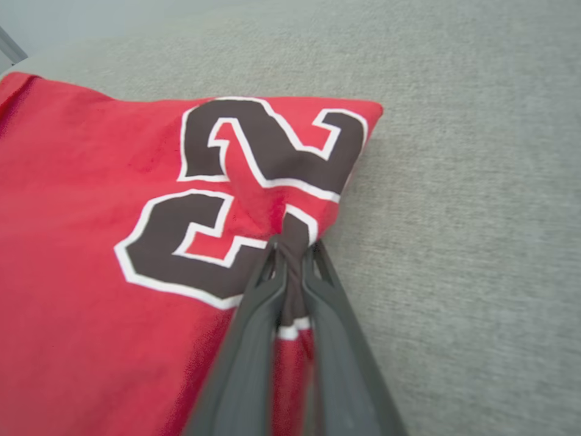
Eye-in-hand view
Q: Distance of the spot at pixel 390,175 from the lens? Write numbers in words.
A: thirteen centimetres
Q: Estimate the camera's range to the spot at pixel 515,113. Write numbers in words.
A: thirteen centimetres
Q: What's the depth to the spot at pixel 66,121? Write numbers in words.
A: fourteen centimetres
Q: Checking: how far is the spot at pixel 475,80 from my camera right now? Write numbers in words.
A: fifteen centimetres
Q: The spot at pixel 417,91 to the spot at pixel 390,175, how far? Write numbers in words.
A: five centimetres
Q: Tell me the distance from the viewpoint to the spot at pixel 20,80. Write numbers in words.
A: sixteen centimetres
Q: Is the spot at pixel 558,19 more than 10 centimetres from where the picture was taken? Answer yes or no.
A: yes
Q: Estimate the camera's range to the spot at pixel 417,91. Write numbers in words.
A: fifteen centimetres
